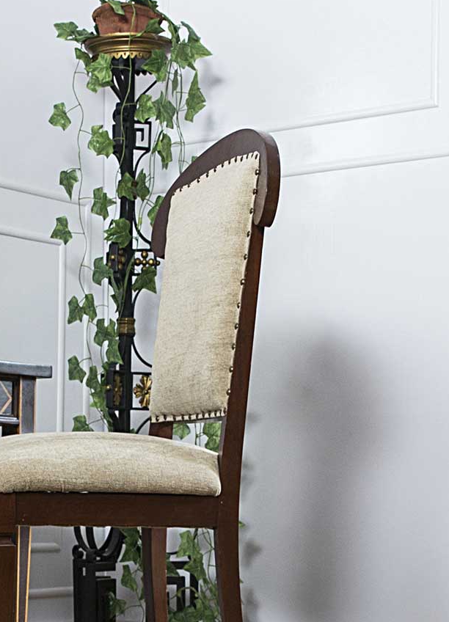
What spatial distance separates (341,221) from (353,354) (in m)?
0.32

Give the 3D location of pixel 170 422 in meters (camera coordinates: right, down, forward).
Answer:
(-0.10, 0.21, 2.78)

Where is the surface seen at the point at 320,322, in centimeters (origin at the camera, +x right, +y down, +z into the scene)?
(23, 3, 360)

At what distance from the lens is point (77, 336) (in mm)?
3888

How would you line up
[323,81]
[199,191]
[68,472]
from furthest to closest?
[323,81] > [199,191] > [68,472]

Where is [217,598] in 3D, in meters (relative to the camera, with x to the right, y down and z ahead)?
(-0.01, 0.67, 3.43)

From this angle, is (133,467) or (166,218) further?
(166,218)

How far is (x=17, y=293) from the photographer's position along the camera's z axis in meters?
3.70

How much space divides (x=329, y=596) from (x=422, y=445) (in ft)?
1.39

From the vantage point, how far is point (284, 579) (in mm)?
3543

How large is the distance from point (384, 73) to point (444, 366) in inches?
28.2

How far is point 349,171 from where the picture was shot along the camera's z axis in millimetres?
3598

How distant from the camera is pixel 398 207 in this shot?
351 cm

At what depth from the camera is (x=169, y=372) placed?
8.94 feet

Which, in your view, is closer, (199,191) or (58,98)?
(199,191)

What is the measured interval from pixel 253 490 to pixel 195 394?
1.06m

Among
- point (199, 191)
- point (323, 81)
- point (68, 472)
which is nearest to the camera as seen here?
point (68, 472)

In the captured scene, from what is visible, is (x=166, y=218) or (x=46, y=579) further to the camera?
(x=46, y=579)

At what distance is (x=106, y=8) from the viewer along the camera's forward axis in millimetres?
3583

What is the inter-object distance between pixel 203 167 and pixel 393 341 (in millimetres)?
836

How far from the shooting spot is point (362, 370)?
139 inches

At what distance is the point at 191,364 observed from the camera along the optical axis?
8.65ft

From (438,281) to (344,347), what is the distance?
0.28 meters
